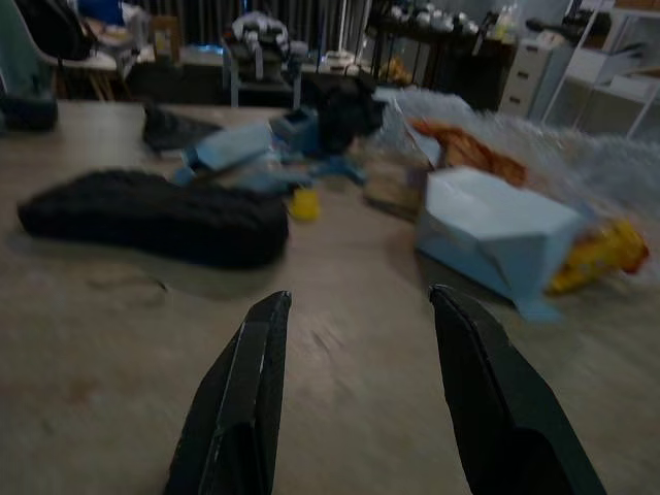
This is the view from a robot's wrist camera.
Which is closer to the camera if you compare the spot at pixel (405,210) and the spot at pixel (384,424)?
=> The spot at pixel (384,424).
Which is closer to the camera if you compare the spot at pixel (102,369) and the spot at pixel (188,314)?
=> The spot at pixel (102,369).
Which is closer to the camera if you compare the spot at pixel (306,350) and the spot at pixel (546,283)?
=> The spot at pixel (306,350).
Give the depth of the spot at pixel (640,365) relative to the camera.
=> Approximately 272 mm.
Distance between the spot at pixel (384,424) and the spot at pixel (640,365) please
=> Approximately 183 mm.
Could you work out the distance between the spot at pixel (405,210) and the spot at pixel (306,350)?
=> Approximately 214 mm.
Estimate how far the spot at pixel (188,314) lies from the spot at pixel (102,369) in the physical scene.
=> Approximately 59 mm.
